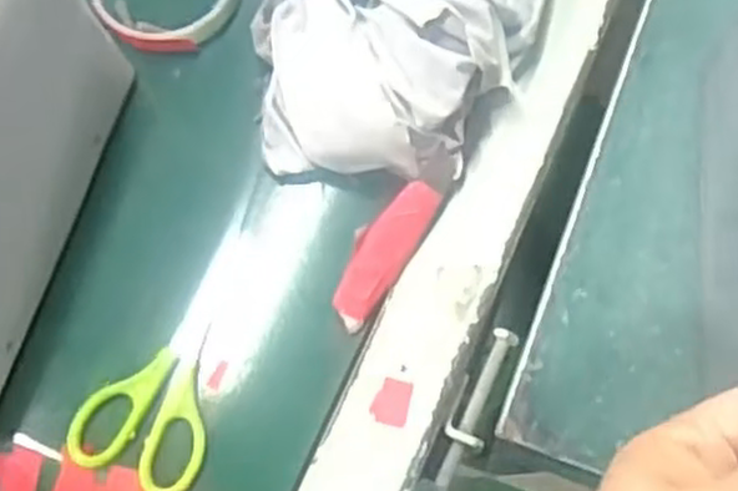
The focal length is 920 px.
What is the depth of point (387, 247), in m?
0.463
